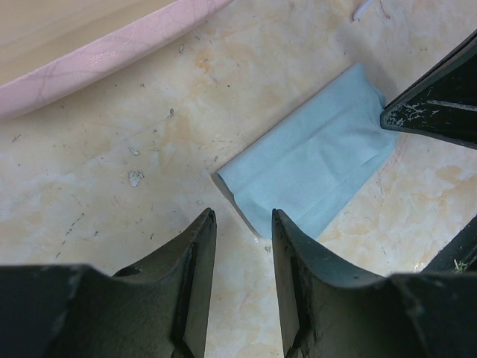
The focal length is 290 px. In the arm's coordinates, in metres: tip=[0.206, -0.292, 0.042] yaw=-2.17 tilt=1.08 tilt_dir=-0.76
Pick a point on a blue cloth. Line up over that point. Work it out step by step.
Blue cloth: pixel (313, 168)
Where the gripper would land: (230, 219)
Offset right in the image: about 0.057 m
Offset up in the image: about 0.035 m
Image right, in the arm's axes = (cos(yaw), sin(yaw)) = (cos(-2.17), sin(-2.17)) = (-0.564, -0.826)
Image up, in the arm's axes = (-sin(yaw), cos(yaw)) = (0.826, -0.564)
Move = offset right * image right + offset up * image up = 0.057 * (-0.564, -0.826) + 0.035 * (0.826, -0.564) = (-0.003, -0.067) m
New position = tip + move = (0.206, -0.292) + (-0.003, -0.067) = (0.203, -0.359) m
Distance to move = sqrt((-0.003)^2 + (-0.067)^2) = 0.067 m
Lined up to begin with (within 0.02 m)? 0.067 >= 0.02, so no
